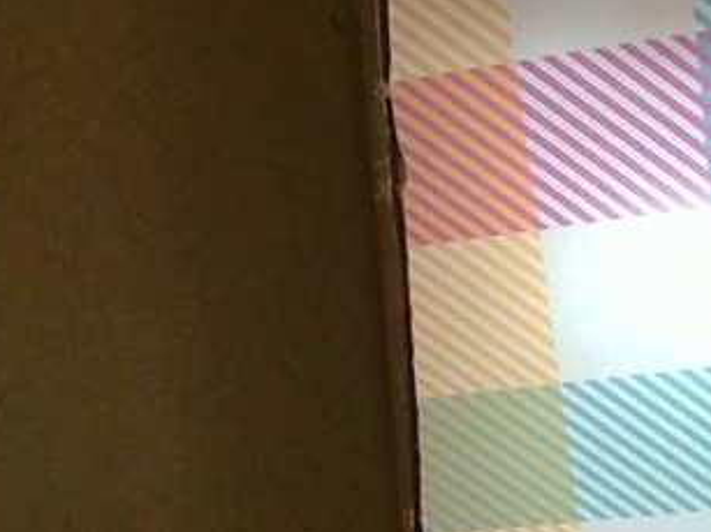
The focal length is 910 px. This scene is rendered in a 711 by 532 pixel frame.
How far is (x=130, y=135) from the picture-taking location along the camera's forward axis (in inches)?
4.43

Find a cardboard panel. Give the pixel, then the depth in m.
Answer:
(24, 158), 0.114 m

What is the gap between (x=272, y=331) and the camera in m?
0.107

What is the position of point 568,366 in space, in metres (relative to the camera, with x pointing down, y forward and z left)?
(0.055, 0.491, -0.116)

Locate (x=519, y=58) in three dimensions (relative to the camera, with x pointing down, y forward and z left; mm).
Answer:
(-103, 447, -82)

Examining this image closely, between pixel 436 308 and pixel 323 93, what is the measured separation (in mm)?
389

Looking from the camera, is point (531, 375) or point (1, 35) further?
point (531, 375)

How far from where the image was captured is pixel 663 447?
0.496m

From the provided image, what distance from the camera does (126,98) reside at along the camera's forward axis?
4.46 inches

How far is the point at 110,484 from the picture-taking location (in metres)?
0.108

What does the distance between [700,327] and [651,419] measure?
0.059m

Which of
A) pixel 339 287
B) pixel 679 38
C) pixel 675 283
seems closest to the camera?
pixel 339 287

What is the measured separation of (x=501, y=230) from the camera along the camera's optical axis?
475 mm

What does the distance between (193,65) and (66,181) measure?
21 mm

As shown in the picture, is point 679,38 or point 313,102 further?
point 679,38

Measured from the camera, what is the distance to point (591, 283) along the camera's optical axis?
1.559 ft

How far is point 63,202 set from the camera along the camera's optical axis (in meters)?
0.113

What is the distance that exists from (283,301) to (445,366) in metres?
0.403
